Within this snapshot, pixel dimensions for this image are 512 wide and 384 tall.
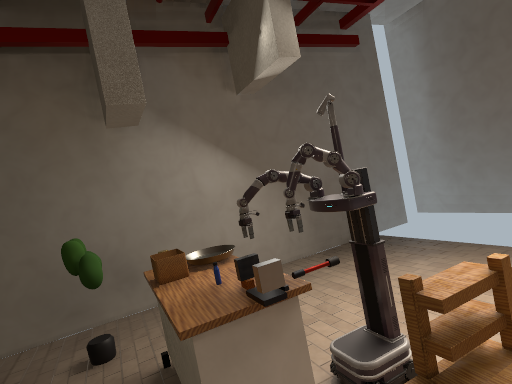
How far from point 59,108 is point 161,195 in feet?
5.557

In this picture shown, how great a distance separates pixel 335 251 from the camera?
553.2 centimetres

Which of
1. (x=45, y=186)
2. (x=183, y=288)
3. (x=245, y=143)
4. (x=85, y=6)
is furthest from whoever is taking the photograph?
(x=245, y=143)

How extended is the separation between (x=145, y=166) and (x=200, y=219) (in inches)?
43.37

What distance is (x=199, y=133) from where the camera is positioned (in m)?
4.890

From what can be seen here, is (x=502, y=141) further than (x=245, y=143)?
Yes

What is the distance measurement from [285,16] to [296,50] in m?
0.405

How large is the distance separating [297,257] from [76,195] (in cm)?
349.3

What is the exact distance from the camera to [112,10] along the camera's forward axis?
3.333m

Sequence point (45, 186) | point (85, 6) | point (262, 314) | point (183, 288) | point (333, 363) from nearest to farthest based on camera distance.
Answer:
point (262, 314) → point (183, 288) → point (333, 363) → point (85, 6) → point (45, 186)

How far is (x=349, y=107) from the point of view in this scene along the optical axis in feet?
20.228

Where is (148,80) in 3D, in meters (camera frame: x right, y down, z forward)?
(-1.547, -1.605, 4.615)

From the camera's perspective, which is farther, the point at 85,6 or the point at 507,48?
the point at 507,48

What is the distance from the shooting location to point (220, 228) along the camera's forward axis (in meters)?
4.950

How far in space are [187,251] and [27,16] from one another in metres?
3.669

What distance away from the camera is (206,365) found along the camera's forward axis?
1.525 metres

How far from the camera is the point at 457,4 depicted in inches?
232.57

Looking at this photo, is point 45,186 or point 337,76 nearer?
point 45,186

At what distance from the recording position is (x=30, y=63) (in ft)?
13.194

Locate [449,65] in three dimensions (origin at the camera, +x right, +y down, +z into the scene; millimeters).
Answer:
(3766, -2462, 6240)

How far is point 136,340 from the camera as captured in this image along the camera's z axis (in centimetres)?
350.7

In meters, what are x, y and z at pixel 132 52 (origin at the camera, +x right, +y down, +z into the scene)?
(-1.307, -1.476, 3.394)

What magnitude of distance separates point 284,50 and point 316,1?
5.882ft
